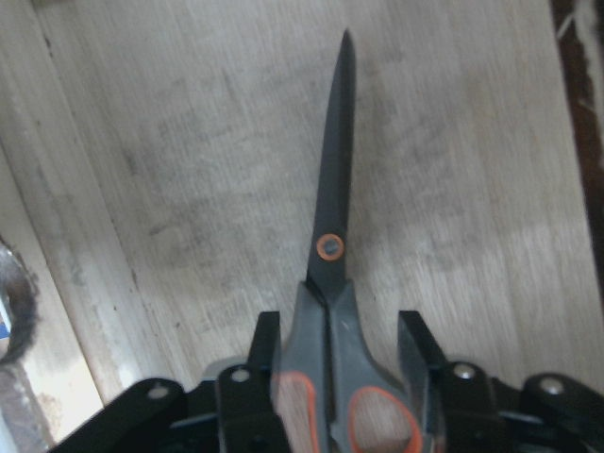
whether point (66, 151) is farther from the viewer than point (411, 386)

Yes.

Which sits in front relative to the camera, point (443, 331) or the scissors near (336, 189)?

The scissors near (336, 189).

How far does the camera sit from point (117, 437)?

Approx. 8.5 cm.

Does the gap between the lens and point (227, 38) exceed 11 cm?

Yes.

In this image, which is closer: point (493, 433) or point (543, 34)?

Point (493, 433).

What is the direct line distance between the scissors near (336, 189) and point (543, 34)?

Approx. 10.7 cm.

